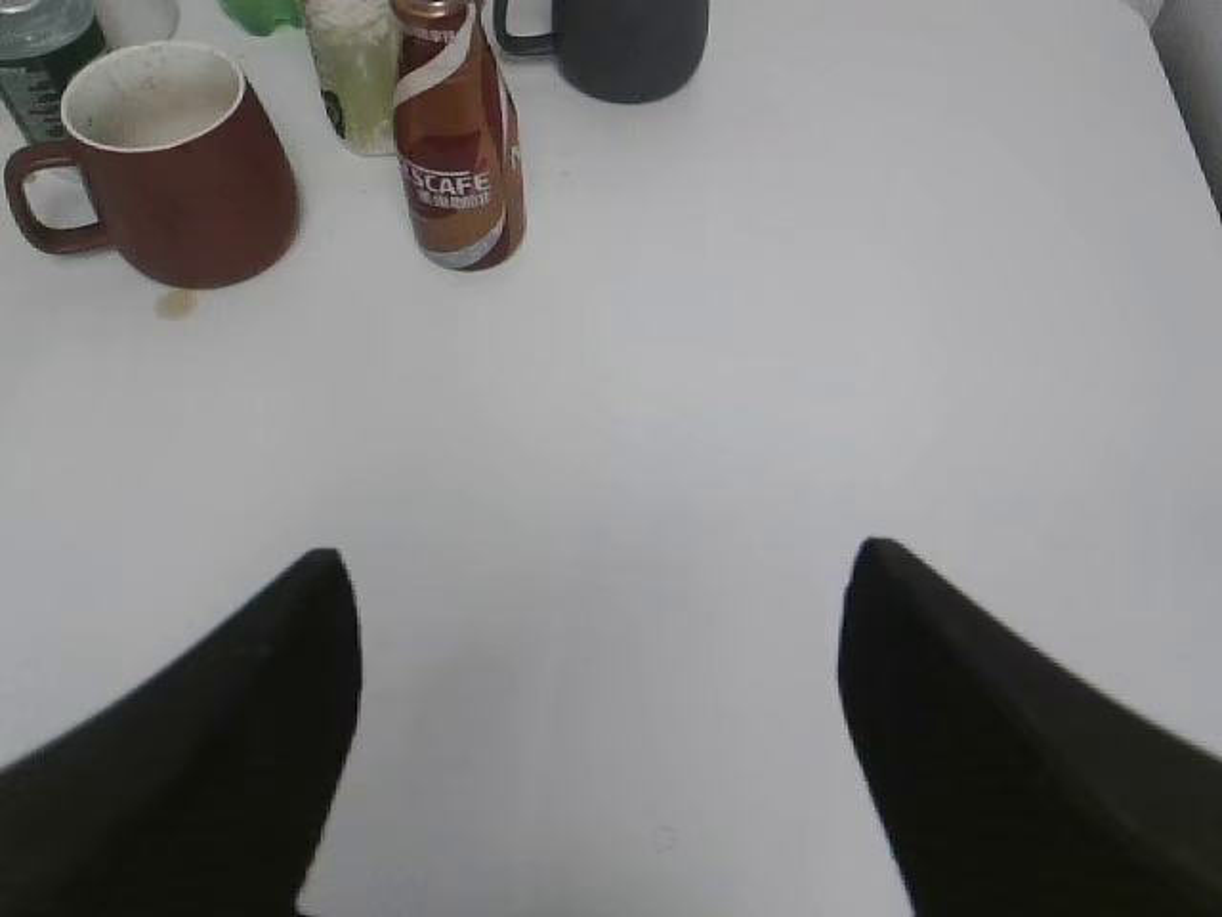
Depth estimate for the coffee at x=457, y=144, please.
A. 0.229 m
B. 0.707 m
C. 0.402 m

C. 0.402 m

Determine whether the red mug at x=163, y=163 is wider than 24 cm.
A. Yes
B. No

B. No

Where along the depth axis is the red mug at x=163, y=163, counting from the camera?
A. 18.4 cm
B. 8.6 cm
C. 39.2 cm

C. 39.2 cm

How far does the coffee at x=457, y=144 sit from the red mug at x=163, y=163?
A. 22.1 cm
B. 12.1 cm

B. 12.1 cm

